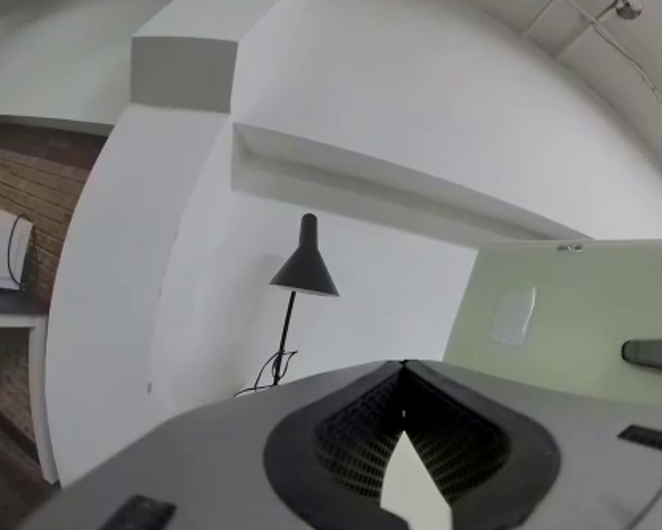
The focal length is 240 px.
1. Report the depth value at the folder at [570, 314]. Measure in metres. Answer in JSON.
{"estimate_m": 0.217}
2. Does the surface at [613, 293] or the surface at [312, 163] sit farther from the camera? Answer in JSON.
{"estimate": "surface at [312, 163]"}
3. Compute the depth of the surface at [368, 241] in camera coordinates. Measure in metres. Answer in JSON.
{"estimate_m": 0.818}
4. Depth to the surface at [226, 109], please. Measure in metres. Answer in JSON.
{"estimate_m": 0.645}
5. How far is the surface at [317, 59] from where the picture was taken? Measure in metres. Answer in JSON.
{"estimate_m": 0.736}
